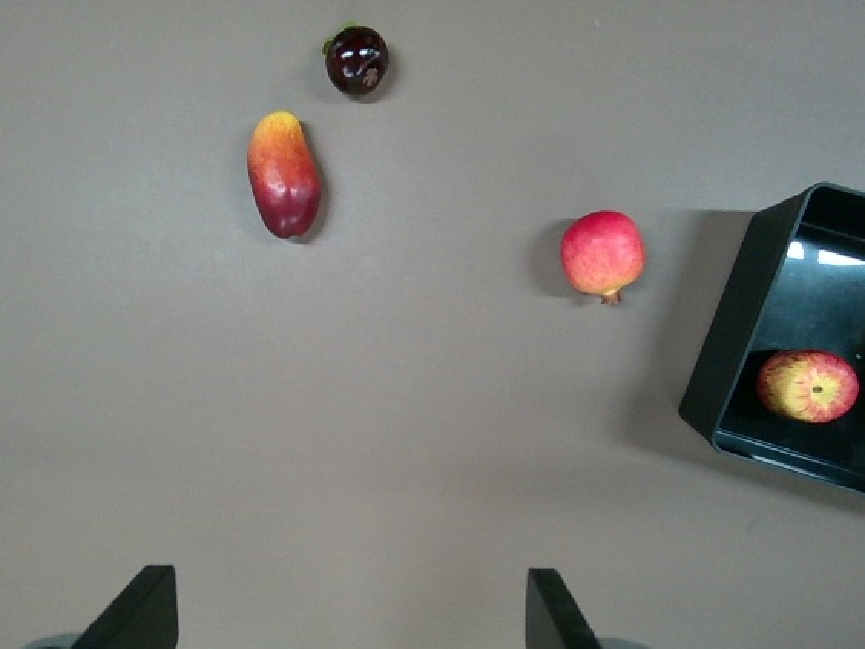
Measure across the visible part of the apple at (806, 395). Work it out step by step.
Real size ~ 6.6 cm
Opposite edges: (803, 420), (813, 351)
Apparent size = sqrt((813 - 803)**2 + (420 - 351)**2) = 70 px
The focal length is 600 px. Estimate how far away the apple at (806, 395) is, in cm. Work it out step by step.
Distance = focal length * real size / apparent size = 600 * 6.6 / 70 = 56.6 cm
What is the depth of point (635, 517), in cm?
64.5
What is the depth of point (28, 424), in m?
0.689
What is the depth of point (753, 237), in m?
0.570
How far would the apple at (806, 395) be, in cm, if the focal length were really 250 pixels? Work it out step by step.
Distance = focal length * real size / apparent size = 250 * 6.6 / 70 = 23.6 cm
